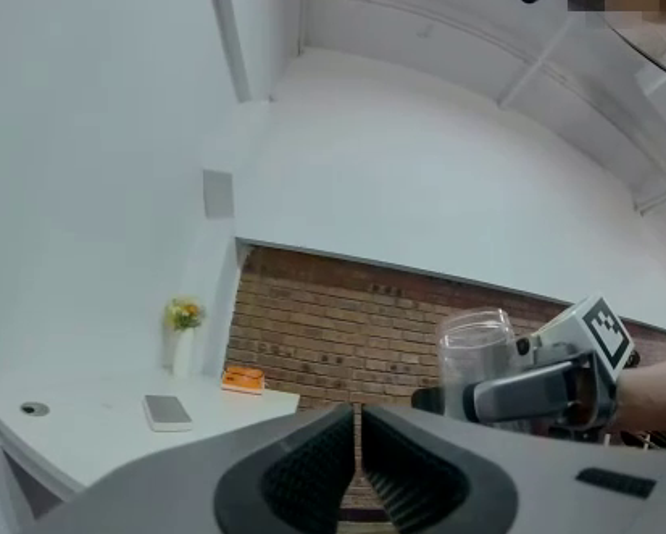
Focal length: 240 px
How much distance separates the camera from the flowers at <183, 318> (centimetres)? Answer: 84.8 centimetres
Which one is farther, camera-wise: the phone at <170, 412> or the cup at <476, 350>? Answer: the phone
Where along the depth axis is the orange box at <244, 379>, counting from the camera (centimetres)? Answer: 83.2 centimetres
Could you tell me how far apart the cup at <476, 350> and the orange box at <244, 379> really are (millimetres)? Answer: 884 millimetres
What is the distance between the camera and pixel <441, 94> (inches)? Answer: 60.2 inches
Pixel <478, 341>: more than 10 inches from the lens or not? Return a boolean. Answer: false
